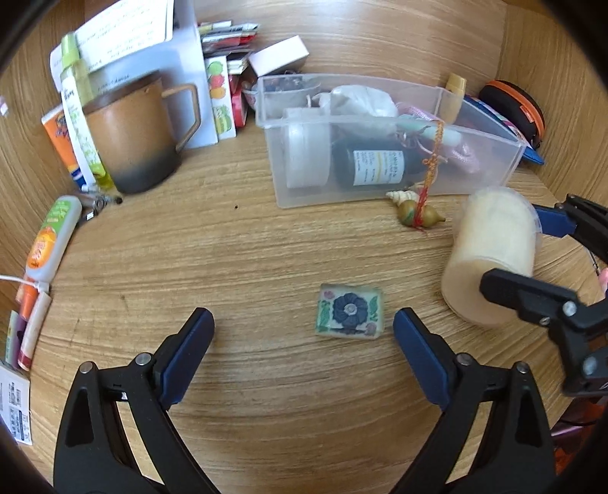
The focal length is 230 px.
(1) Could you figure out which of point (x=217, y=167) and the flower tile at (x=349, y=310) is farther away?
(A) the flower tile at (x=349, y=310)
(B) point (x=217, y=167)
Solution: (B) point (x=217, y=167)
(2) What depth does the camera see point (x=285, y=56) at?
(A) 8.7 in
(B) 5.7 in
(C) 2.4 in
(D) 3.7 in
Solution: (A) 8.7 in
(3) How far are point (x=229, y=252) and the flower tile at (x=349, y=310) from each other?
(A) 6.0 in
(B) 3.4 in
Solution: (B) 3.4 in
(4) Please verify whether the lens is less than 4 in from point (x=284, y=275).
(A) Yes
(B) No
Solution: (B) No
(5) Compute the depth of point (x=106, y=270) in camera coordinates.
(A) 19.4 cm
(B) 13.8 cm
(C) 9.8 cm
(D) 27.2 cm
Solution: (B) 13.8 cm
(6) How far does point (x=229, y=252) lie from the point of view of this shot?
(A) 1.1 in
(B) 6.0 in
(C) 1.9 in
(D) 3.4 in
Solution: (B) 6.0 in
